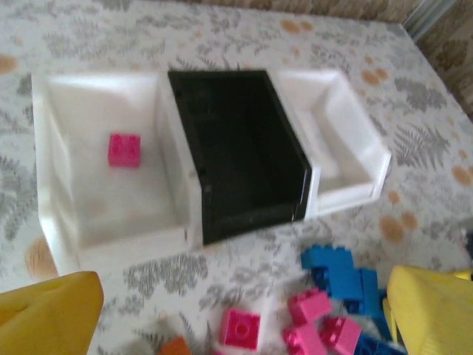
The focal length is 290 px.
which is smaller irl, the magenta brick at column 123, row 146 or the black tray at column 253, row 166
Options: the magenta brick | the black tray
the magenta brick
Locate the magenta brick at column 123, row 146 first; is the black tray at column 253, row 166 on its left or right side in the image?
Options: right | left
right
